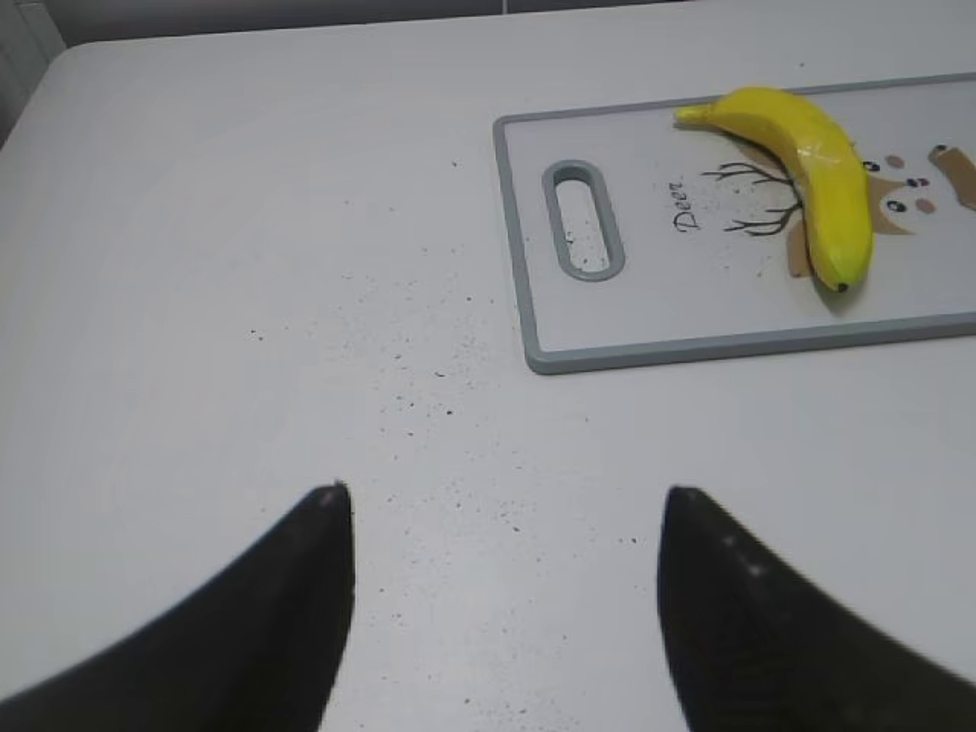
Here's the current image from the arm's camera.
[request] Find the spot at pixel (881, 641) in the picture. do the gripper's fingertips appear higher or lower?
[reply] Higher.
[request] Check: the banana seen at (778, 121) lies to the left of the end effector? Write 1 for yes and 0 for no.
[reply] 0
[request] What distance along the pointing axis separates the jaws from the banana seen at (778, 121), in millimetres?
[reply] Around 394 mm.
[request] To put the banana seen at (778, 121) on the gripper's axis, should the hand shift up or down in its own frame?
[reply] Up.
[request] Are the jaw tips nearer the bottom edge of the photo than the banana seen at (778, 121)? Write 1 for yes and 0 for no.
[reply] 1.
